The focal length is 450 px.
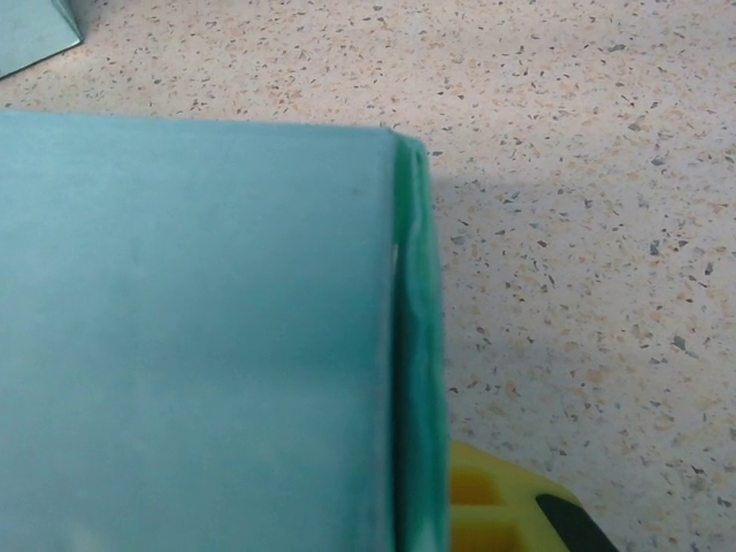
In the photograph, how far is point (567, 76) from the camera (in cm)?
18.2

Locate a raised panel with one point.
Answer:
[197,334]

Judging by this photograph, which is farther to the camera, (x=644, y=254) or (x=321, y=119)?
(x=321, y=119)

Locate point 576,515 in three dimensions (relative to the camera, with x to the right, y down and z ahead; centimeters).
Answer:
(3.0, 3.4, 6.5)

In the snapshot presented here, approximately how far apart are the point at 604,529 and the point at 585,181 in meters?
0.110

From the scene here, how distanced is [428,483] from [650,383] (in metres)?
0.091

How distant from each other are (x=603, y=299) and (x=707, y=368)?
0.033m

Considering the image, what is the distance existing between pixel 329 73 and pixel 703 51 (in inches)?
6.04

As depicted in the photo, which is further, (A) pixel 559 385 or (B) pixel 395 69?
(B) pixel 395 69

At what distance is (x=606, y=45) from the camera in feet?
0.615

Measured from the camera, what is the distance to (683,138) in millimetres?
162

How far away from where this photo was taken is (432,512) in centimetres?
6.4

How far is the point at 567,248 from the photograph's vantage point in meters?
0.147

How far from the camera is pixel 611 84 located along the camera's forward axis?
177 millimetres

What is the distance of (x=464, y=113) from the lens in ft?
0.587

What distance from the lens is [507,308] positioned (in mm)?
140

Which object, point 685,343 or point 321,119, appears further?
point 321,119

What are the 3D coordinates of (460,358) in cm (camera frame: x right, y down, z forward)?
(2.7, 2.3, 13.5)
